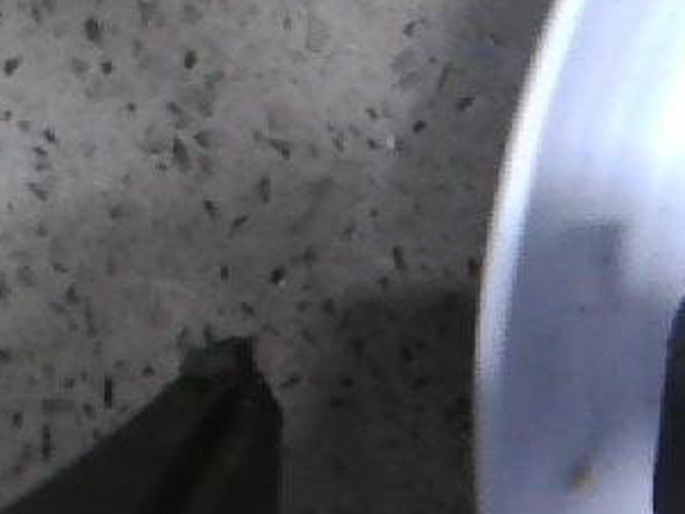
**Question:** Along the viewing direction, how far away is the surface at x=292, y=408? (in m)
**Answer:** 0.139

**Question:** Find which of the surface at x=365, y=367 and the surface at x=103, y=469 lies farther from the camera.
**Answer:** surface at x=365, y=367

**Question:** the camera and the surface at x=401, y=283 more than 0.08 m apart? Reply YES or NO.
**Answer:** YES

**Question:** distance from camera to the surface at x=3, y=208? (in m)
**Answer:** 0.130

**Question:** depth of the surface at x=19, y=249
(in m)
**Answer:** 0.131

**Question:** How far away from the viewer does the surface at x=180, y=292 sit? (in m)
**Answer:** 0.134

